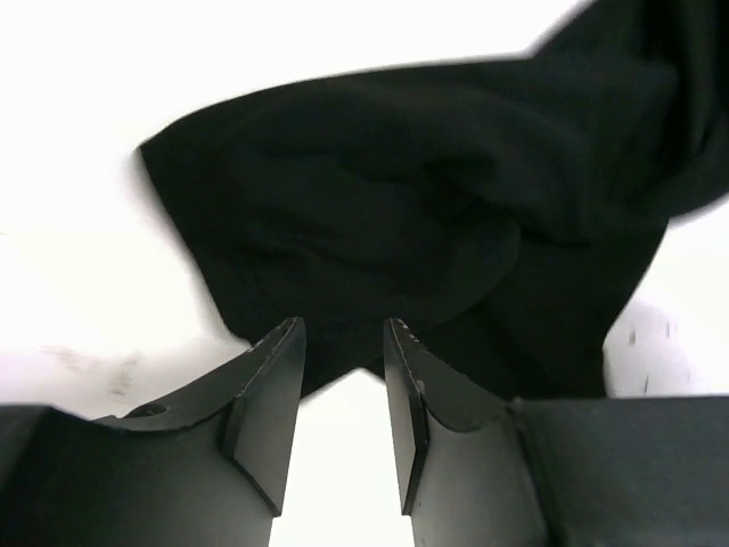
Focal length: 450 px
How far does the camera sit from the spot at pixel column 78, row 117? Roughly is fine.
18 cm
how far away is the spot at pixel column 54, row 138 from the camera in this shot
Roughly is fine.
18 cm
Is the spot at pixel column 123, row 153 in front of the spot at pixel column 624, row 524, as seen from the camera?
no
For this photo, is the spot at pixel column 427, row 458 or the spot at pixel column 17, row 390 closer to the camera?
the spot at pixel column 427, row 458
How far apart are the spot at pixel column 17, row 390 and the spot at pixel column 123, row 153 in real space, point to point? Roughly is fine.
10 cm
